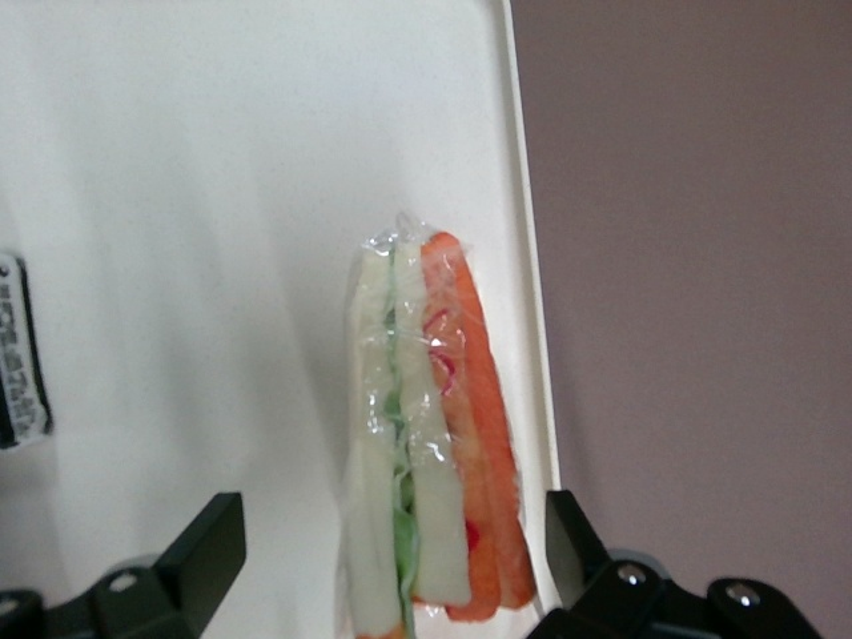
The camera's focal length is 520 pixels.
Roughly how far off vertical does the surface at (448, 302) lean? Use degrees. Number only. 50
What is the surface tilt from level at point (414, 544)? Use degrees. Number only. 26
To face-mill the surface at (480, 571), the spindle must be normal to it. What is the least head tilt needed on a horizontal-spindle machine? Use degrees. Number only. 73
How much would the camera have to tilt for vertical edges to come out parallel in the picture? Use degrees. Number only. 84
